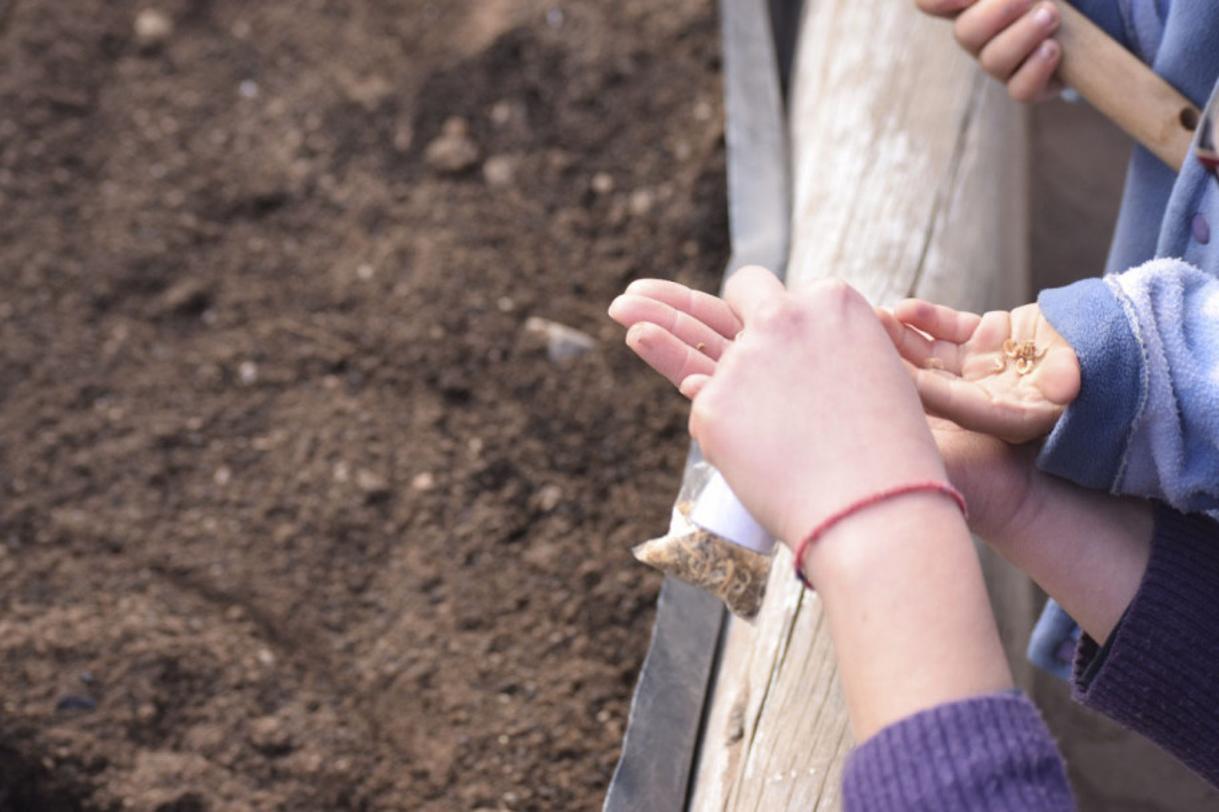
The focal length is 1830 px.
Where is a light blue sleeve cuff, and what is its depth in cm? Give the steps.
Pixel: (1099, 383)
Edges: (1096, 279), (1096, 488)
Apparent span = 488 - 279 = 209 px
Real span ≈ 8.4 cm
Distance = focal length × real span / apparent span = 1830 × 8.4 / 209 = 73.6 cm
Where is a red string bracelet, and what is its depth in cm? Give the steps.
Pixel: (867, 504)
Edges: (796, 546), (945, 482)
Apparent span = √((945 - 796)² + (546 - 482)²) = 162 px
Real span ≈ 5.8 cm
Distance = focal length × real span / apparent span = 1830 × 5.8 / 162 = 65.5 cm
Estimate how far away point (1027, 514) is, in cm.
80.4
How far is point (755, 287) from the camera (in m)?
0.721
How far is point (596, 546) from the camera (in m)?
1.062
